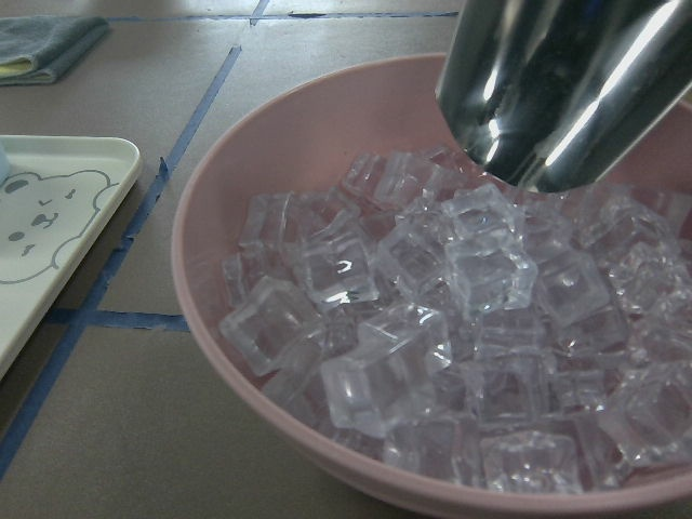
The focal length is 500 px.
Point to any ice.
(433, 313)
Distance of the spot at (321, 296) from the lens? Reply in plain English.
Looking through the camera, the spot at (321, 296) is about 7.3 inches away.
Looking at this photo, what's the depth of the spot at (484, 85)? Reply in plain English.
The range from the camera to the spot at (484, 85) is 5.5 inches.
